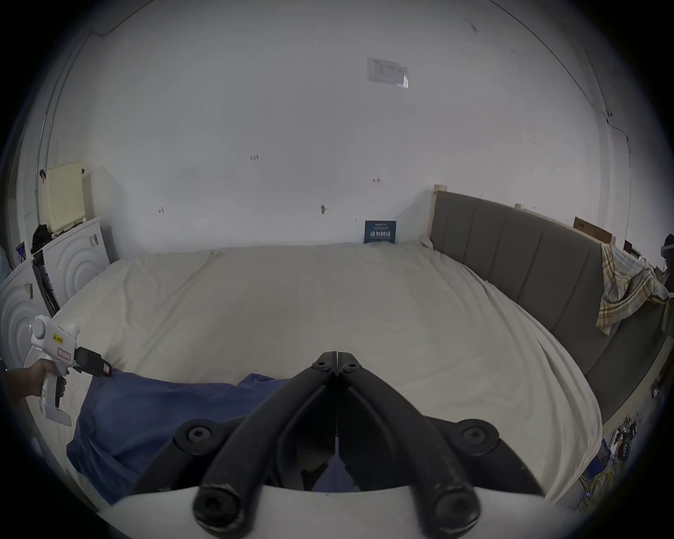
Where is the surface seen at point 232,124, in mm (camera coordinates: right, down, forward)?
(-519, -727, 730)

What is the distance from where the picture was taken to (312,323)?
465 millimetres

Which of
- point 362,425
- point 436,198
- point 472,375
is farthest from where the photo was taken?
point 436,198

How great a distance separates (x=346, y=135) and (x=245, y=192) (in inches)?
22.63

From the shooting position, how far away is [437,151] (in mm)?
892

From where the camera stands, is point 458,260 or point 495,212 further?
point 458,260

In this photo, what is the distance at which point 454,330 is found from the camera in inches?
16.48

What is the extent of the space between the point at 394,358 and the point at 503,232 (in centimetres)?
53.9

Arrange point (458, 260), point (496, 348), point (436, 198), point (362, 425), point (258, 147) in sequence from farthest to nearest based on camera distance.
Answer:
1. point (436, 198)
2. point (258, 147)
3. point (458, 260)
4. point (496, 348)
5. point (362, 425)

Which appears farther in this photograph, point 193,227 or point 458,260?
point 193,227

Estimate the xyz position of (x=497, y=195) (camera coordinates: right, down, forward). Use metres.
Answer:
(1.105, -0.515, 1.022)

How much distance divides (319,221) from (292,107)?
0.614 m

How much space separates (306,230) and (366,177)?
0.415 m

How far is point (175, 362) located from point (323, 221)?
87.9cm

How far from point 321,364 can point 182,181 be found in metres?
1.218

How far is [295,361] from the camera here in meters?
0.364

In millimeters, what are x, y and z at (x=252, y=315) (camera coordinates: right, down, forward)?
(-219, 119, 481)

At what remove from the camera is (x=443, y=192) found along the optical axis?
0.861 metres

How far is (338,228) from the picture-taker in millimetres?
1034

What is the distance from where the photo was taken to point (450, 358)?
13.74 inches

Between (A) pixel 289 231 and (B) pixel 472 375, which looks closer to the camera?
(B) pixel 472 375

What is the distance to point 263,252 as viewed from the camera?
89.4 cm

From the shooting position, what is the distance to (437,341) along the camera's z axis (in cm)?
39.5
